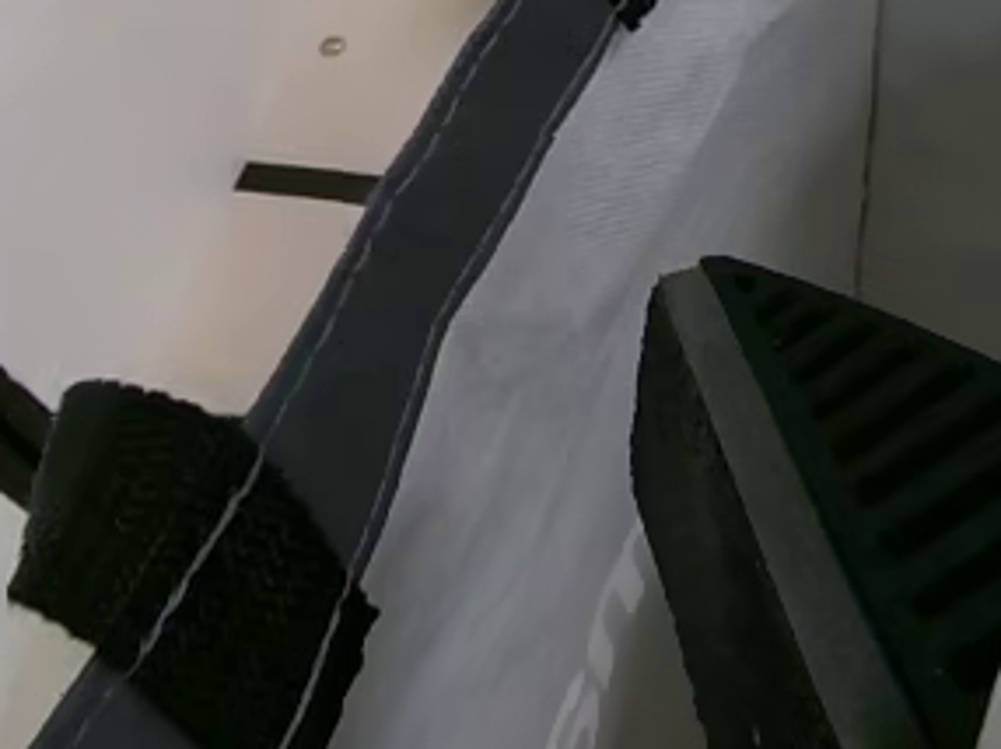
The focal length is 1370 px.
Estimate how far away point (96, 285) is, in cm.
60.2
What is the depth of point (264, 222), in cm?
66.8
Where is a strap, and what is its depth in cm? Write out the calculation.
Position in the image: (176, 551)
Opposite edges: (118, 675), (281, 474)
Apparent size = sqrt((281 - 118)**2 + (675 - 474)**2) = 259 px
Actual size ~ 2.7 cm
Depth = focal length * actual size / apparent size = 1370 * 2.7 / 259 = 14.3 cm
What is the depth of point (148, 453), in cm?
14.1
